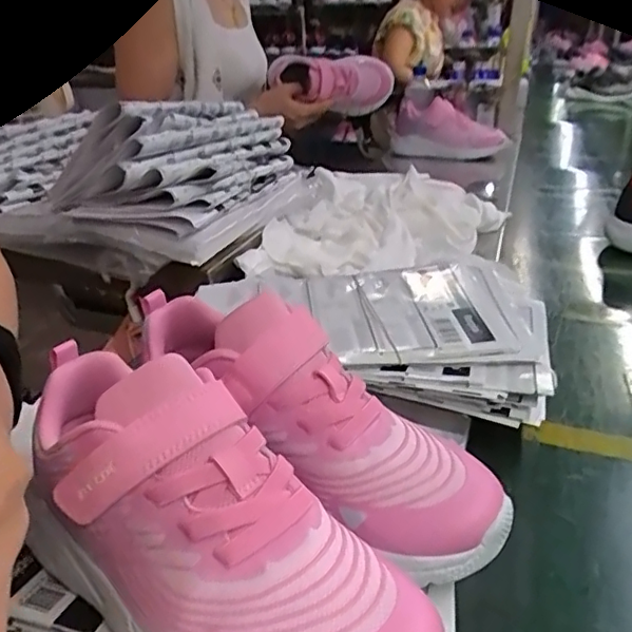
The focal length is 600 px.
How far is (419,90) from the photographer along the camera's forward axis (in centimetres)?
135.8

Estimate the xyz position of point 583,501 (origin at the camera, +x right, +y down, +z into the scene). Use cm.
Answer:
(16.5, 11.4, 36.8)

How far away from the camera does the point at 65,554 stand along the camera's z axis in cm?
25.7

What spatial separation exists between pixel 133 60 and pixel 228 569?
0.930 metres

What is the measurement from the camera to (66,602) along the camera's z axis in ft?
0.865

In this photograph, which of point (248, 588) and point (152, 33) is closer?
point (248, 588)

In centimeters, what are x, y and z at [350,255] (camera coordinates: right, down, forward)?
(3.8, -6.5, 65.1)

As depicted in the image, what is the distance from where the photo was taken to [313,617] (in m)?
0.199

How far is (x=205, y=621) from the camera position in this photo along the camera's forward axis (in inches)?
8.03

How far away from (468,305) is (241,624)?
0.335 meters

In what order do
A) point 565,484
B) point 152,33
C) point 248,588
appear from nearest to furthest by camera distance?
point 248,588 → point 565,484 → point 152,33

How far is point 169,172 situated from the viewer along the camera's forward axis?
0.549m

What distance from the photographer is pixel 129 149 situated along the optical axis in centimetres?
53.5

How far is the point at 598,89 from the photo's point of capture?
205.9 cm

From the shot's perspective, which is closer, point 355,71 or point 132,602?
point 132,602

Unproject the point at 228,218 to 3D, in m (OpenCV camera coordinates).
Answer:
(-0.091, -0.101, 0.620)

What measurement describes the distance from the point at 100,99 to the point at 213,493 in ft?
5.158

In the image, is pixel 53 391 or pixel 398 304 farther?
pixel 398 304

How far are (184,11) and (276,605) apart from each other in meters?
0.985

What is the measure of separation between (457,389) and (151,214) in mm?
319

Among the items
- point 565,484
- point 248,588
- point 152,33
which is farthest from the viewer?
point 152,33

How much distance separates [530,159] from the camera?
1.346 meters

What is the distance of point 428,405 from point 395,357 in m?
0.041
